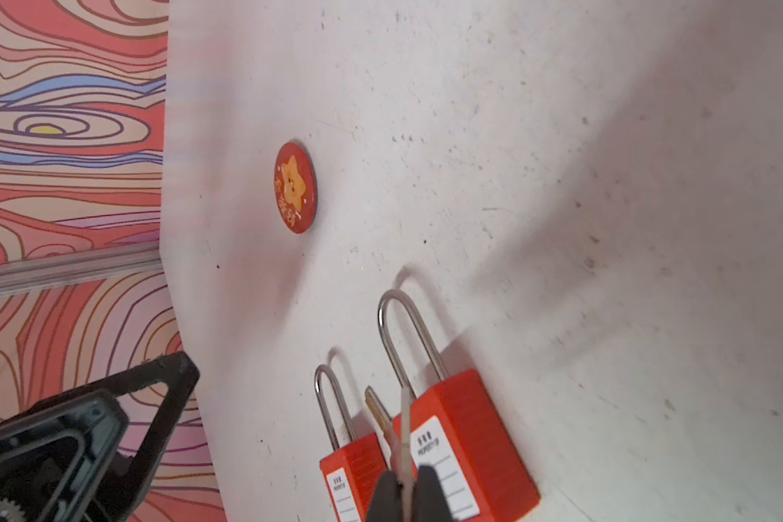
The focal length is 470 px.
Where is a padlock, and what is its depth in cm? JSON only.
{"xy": [457, 431], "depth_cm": 15.4}
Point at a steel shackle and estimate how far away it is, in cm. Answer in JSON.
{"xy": [392, 294], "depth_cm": 20.7}
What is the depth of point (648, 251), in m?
0.113
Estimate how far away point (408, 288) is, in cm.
19.9
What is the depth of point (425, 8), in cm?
16.7
